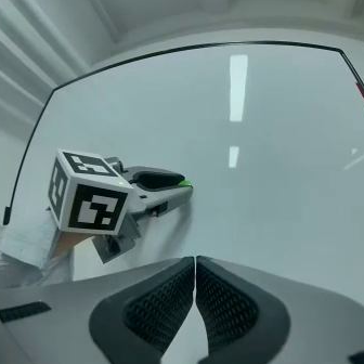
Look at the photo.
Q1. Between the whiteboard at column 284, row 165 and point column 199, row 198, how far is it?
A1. About 17.4 cm.

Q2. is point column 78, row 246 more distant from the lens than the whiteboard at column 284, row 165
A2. Yes.

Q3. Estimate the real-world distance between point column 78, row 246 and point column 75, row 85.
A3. About 63.0 cm.

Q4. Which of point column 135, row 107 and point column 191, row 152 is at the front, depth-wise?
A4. Point column 191, row 152.

